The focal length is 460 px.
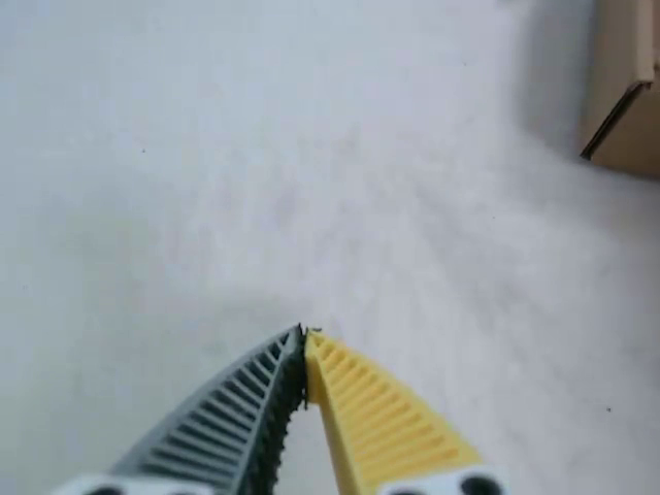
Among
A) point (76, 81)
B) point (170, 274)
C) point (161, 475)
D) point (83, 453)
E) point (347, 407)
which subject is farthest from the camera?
point (76, 81)

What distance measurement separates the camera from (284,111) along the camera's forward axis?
0.21 metres

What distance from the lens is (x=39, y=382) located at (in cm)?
17.1

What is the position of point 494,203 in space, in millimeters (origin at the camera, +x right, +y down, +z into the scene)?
(64, -18, 181)

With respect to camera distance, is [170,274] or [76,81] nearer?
[170,274]

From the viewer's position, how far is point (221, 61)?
0.741 ft

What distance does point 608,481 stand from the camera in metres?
0.14

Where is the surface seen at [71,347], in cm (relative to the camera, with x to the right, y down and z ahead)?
(-9.7, 3.6, 17.6)

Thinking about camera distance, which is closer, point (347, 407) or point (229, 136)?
point (347, 407)

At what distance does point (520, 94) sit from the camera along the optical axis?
0.656ft

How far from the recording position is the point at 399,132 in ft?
0.65

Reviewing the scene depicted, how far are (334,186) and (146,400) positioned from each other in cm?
10.7

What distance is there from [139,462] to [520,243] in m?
0.14

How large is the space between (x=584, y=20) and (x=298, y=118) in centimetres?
13.8

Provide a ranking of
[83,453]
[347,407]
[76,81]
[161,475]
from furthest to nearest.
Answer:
1. [76,81]
2. [83,453]
3. [347,407]
4. [161,475]

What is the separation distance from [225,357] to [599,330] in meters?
0.13

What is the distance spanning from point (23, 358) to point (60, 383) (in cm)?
2.0

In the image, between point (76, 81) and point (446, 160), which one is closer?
point (446, 160)

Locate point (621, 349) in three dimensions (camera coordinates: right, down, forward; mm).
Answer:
(97, 33, 155)

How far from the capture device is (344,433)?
94mm

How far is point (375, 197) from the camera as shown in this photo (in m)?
0.19

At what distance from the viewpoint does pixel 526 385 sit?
15.4 centimetres

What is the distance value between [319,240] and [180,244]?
56 millimetres
